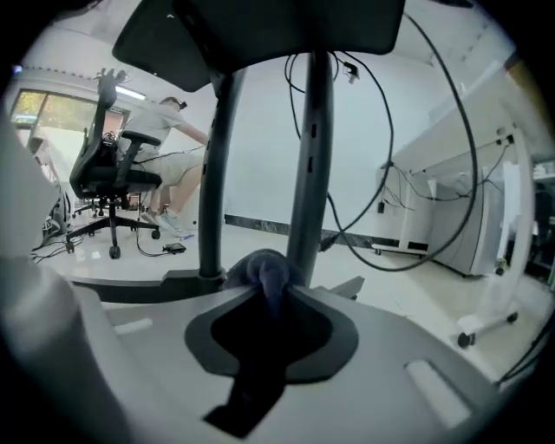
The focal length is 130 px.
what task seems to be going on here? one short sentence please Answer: it's not clear, but someone seems to be sitting in an office or lab while the camera faces a stand with two dark posts.
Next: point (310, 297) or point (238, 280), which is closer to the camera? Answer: Point (310, 297)
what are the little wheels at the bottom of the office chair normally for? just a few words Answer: rolling it around the floor
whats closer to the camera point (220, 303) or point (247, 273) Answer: Point (220, 303)
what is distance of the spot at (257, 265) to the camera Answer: ~0.102 meters
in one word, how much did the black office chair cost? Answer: unknown
